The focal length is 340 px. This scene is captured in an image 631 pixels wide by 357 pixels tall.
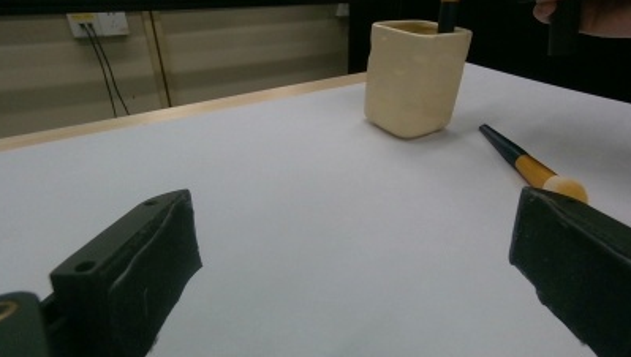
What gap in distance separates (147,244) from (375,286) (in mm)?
158

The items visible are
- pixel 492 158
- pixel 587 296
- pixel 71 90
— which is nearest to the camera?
pixel 587 296

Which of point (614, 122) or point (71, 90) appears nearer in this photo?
point (614, 122)

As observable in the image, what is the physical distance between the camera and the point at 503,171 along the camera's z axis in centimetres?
32.1

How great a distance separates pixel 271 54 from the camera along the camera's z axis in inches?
64.29

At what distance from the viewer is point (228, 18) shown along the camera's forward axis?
144.1 centimetres

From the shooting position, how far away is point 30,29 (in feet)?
3.550

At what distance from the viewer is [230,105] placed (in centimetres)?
50.4

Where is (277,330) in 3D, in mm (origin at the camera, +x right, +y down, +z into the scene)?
(-20, 79, 178)

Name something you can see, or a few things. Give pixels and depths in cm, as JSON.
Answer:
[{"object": "cup", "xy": [415, 65], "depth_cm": 32.5}]

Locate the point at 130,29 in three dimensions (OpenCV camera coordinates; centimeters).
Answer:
(-66.9, -54.1, 124.6)

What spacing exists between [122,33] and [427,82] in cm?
126.8

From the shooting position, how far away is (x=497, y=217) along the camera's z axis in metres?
0.262

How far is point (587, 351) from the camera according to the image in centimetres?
17.1

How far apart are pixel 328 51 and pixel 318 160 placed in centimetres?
163.1

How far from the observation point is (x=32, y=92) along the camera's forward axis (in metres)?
1.152

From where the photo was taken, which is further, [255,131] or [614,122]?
[614,122]

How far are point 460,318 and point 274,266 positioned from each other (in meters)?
0.112
